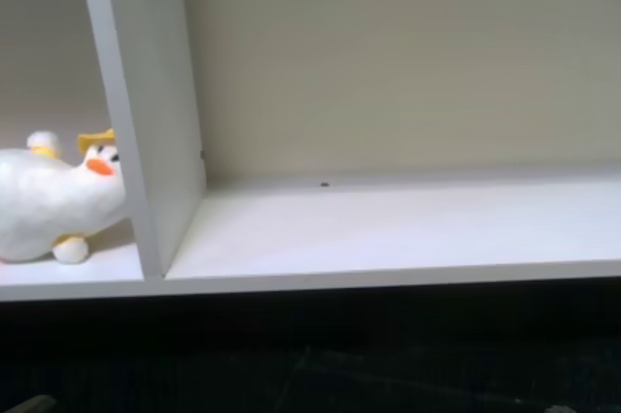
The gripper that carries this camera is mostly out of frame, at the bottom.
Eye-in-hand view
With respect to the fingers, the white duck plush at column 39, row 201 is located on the left.
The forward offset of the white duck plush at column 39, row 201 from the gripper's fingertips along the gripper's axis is 220 millimetres.
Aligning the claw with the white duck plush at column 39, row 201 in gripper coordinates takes 172 millimetres left and 44 millimetres down.
